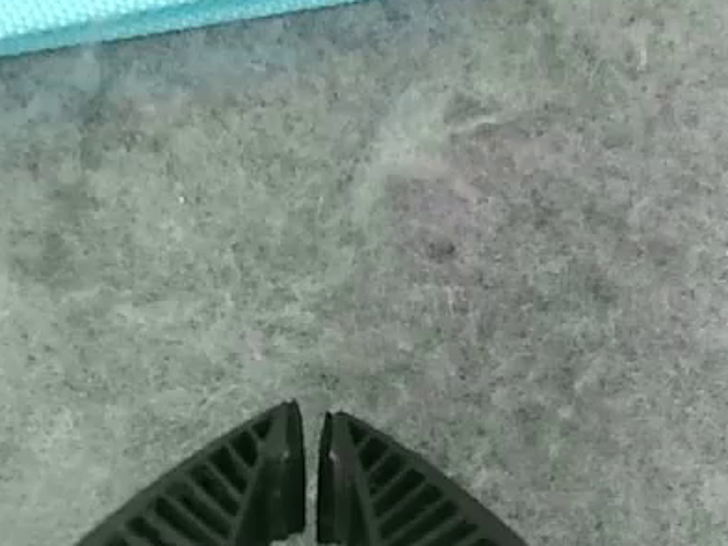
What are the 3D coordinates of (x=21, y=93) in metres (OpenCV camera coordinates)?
(-0.061, -0.032, 0.151)

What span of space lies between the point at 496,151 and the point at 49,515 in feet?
0.349

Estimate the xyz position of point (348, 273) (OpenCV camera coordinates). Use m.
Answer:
(-0.003, 0.000, 0.158)

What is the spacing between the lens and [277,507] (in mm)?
119

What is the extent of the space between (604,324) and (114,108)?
101 millimetres

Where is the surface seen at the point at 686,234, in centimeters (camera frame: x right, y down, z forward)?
(6.6, -0.8, 17.1)

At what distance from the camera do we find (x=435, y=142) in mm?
166

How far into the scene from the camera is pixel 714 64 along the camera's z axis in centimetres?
17.6

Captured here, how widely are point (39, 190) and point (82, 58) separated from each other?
0.090 feet

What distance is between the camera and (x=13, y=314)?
14.6 cm

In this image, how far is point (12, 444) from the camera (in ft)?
0.465

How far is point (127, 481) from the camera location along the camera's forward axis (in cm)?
14.3

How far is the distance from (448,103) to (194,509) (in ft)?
0.315

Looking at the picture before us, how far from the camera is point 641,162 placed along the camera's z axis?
0.173 meters

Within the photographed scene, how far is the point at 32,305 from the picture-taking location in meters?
0.147

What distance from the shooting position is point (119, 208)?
0.491 ft

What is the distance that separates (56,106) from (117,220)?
0.023m

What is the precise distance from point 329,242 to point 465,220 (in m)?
0.027
